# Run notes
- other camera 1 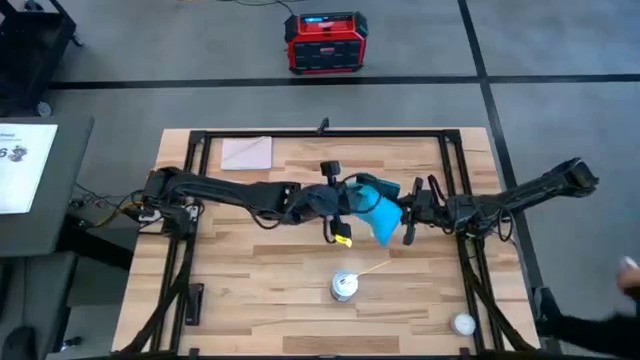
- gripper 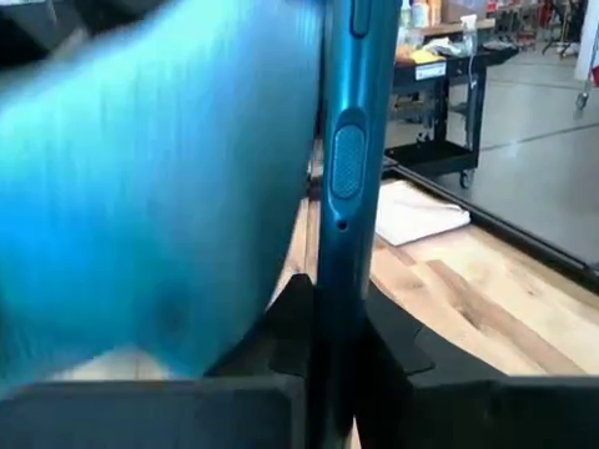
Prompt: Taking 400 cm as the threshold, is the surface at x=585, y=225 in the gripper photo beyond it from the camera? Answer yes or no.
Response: No.

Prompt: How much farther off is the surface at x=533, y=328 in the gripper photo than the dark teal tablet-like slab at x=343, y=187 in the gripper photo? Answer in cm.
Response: 33.1 cm.

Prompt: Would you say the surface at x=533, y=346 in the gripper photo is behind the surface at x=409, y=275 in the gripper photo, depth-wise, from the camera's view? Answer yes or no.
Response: No.

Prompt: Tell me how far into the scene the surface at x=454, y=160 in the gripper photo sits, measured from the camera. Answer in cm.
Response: 288.7 cm.

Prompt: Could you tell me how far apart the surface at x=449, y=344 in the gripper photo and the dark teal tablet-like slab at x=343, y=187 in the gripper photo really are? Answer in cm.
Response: 3.2 cm.

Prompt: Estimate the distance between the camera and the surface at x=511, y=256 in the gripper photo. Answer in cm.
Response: 52.3 cm.

